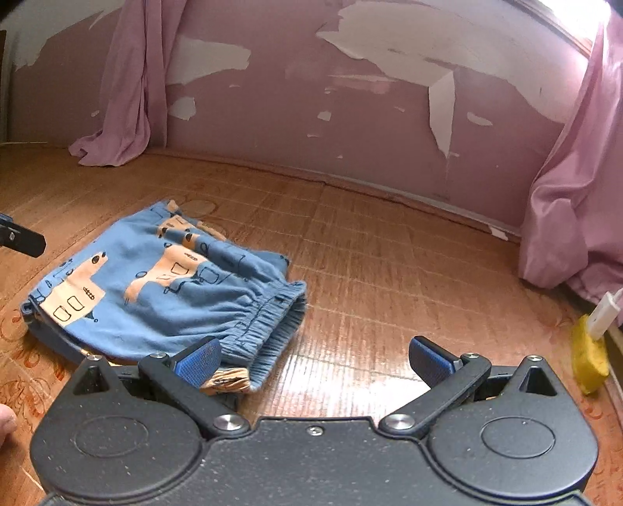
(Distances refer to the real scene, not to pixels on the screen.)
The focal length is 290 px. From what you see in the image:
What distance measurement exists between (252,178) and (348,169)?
228 millimetres

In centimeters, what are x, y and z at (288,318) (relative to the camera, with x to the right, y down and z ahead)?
(-2.1, 3.7, 22.0)

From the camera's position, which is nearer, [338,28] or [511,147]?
[338,28]

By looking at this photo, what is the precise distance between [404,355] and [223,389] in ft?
0.530

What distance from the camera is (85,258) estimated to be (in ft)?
0.641

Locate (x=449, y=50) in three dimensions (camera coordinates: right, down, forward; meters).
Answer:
(0.291, -0.479, 0.443)

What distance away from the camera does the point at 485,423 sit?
51mm

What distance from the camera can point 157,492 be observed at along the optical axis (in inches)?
1.30

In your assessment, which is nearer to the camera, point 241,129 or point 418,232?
point 418,232

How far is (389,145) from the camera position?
586mm

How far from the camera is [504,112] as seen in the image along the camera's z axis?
48.7cm

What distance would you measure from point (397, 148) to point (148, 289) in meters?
0.576

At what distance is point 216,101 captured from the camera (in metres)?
0.579

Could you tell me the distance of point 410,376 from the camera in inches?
8.90

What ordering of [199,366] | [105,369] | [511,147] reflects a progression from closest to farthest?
[105,369]
[199,366]
[511,147]

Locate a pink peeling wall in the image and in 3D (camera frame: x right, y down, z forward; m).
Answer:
(351,97), at (0.076, -0.373, 0.545)

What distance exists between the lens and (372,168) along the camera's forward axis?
619 mm

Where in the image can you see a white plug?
(603, 316)

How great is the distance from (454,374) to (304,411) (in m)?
0.138
